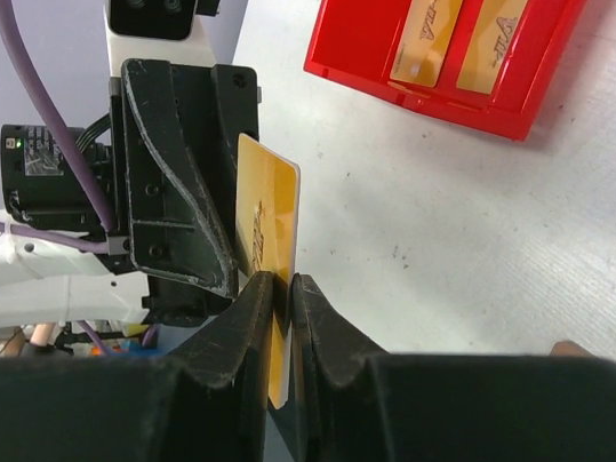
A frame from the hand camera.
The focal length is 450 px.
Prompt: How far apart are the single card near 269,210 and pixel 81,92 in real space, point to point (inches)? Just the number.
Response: 24.9

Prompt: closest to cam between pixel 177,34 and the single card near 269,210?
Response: single card near 269,210

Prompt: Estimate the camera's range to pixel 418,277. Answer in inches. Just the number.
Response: 14.5

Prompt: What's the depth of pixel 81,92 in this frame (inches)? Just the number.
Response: 25.6

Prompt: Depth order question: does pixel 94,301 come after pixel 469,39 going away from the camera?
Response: yep

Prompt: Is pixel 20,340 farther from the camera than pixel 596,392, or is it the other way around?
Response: pixel 20,340

